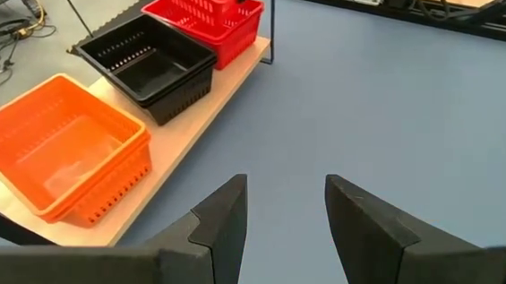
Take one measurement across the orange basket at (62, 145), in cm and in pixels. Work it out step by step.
Real size ≈ 15.3 cm
Edges: (18, 98), (119, 199)
Size in the image = √((119 − 18)² + (199 − 98)²) = 143 px
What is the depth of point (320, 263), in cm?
30.6
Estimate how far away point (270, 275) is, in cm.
30.0
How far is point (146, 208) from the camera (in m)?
0.359
